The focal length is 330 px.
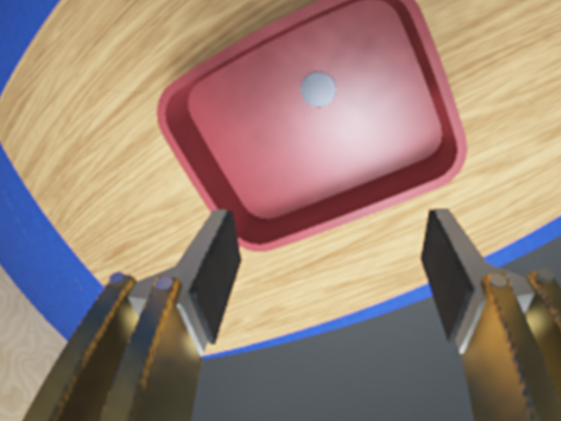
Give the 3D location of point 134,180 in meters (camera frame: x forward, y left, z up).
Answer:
(0.270, 0.131, 0.024)

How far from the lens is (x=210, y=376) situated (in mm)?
1858

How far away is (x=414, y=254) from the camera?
261mm

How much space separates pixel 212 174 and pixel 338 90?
0.349 ft

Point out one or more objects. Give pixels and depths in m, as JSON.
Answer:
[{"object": "coin", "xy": [318, 88], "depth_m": 0.201}, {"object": "tray", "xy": [308, 147], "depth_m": 0.226}]

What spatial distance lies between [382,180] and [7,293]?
23.74 inches

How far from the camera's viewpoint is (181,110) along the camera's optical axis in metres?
0.215

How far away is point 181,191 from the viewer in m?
0.267

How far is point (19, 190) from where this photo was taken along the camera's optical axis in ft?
1.028

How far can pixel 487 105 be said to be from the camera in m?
0.188

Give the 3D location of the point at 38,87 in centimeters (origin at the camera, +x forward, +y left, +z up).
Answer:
(24.0, 24.1, 10.9)

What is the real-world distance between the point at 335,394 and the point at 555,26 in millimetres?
2068

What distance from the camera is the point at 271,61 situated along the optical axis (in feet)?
0.653

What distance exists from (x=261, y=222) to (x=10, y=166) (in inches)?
12.59

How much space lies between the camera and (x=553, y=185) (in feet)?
0.674
